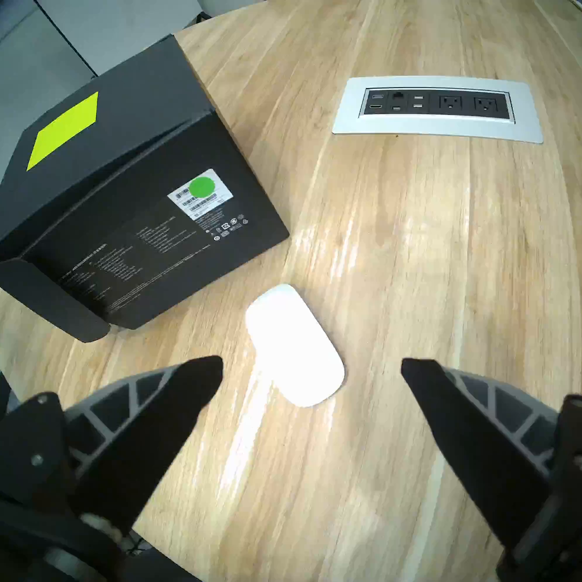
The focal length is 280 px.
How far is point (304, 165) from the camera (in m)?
0.338
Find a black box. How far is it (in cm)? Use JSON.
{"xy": [130, 199], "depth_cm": 18.0}
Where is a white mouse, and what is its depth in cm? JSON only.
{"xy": [297, 352], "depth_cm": 24.7}
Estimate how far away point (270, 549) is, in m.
0.195
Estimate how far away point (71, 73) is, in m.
1.348
